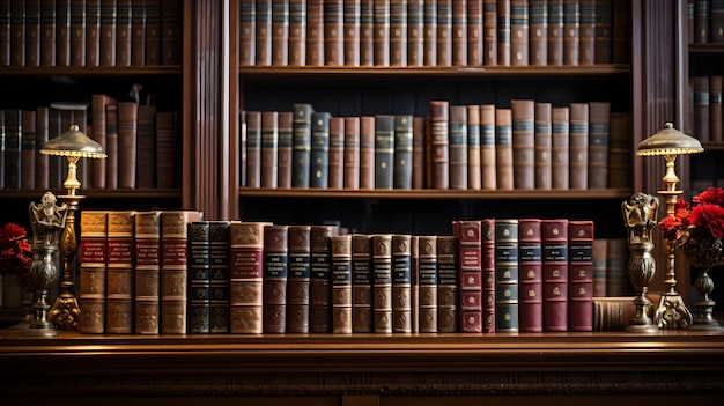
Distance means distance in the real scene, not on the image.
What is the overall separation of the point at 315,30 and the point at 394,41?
290mm

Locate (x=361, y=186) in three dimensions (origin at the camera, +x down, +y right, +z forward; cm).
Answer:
(-6, 0, 337)

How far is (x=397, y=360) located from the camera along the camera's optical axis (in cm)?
228

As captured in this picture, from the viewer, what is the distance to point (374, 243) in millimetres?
2367

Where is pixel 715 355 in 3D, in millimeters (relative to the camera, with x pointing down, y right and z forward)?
(375, 869, 2314)

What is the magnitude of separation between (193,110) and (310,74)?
0.44 metres

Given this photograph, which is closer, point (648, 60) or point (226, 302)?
point (226, 302)

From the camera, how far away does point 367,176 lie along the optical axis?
3363mm

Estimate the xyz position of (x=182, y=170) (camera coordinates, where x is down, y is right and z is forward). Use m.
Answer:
(-0.12, -0.65, 3.38)

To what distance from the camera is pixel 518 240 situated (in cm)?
240

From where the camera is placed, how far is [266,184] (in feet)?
11.1

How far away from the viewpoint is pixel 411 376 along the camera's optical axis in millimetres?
2340

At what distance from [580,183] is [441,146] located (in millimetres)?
514

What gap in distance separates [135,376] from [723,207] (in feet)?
5.16

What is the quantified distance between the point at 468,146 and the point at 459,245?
1.05 metres

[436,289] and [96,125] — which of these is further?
[96,125]

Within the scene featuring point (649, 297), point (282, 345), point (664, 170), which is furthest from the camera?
point (664, 170)

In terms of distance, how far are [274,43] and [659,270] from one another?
1.57m

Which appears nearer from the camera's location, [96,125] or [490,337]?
[490,337]

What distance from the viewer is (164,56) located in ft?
11.3

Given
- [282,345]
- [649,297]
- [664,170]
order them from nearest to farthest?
[282,345], [649,297], [664,170]

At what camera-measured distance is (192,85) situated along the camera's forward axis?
3.35 m

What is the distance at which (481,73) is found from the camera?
338 centimetres
